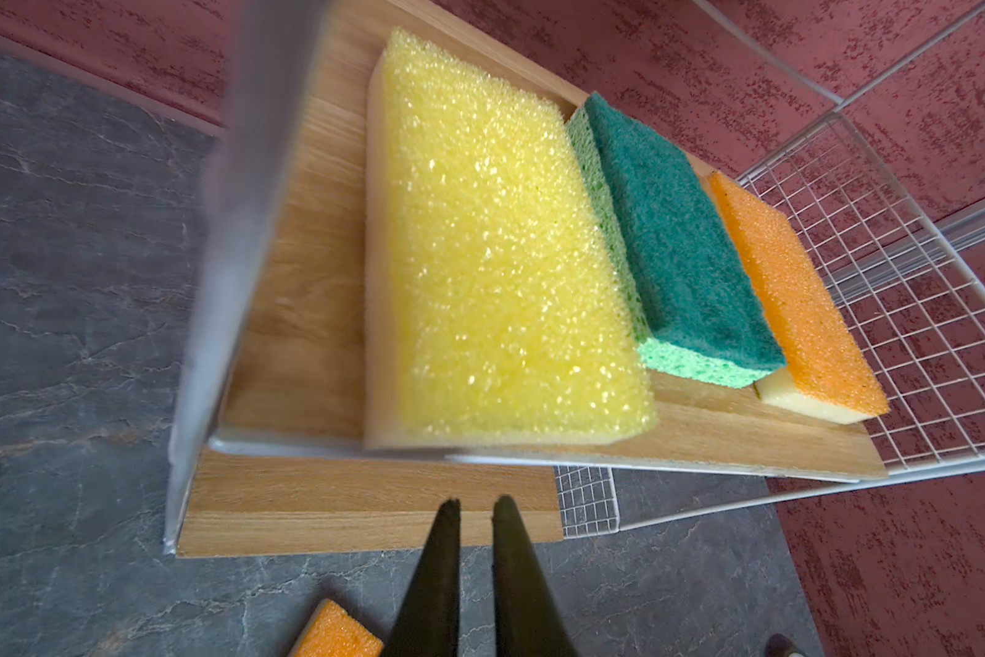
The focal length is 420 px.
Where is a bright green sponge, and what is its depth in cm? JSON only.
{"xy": [702, 331], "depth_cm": 13.9}
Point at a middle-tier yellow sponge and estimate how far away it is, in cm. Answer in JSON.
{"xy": [500, 344], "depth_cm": 9.3}
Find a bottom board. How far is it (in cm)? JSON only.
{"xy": [266, 504], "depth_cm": 26.6}
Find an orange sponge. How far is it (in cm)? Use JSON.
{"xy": [825, 385], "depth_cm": 17.0}
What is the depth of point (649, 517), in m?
0.45
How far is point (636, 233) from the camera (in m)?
0.15
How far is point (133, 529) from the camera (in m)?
0.24
